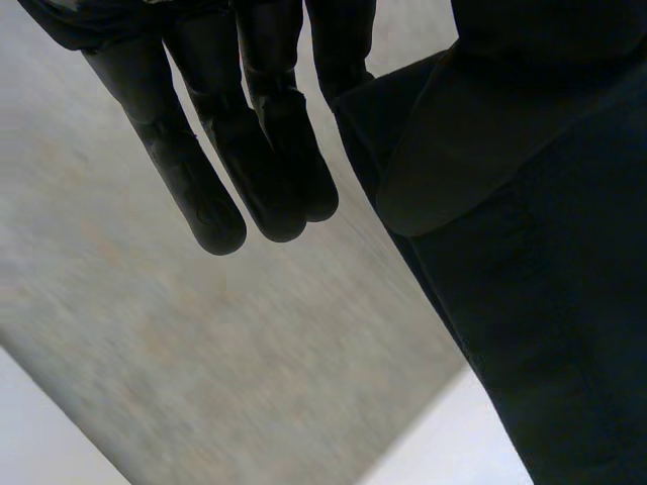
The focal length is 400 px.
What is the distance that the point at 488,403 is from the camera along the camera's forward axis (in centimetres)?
57.3

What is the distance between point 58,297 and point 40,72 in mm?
394

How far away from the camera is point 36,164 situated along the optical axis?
671 millimetres

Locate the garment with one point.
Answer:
(546, 333)

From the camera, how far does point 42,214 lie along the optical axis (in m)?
0.665

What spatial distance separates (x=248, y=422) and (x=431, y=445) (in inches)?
11.84

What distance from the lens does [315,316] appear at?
698 millimetres

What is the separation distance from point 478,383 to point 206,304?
0.469 meters

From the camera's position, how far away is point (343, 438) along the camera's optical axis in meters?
0.685

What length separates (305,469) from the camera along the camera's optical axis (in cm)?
67.5

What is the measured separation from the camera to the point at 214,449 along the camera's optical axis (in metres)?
0.663

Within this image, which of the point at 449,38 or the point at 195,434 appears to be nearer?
the point at 195,434

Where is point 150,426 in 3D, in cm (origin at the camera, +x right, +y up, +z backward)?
(-29.0, -30.2, -65.5)

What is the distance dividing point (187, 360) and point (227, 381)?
0.254ft

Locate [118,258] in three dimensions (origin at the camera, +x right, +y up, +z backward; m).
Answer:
(-0.350, -0.021, -0.672)

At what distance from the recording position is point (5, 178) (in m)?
0.664
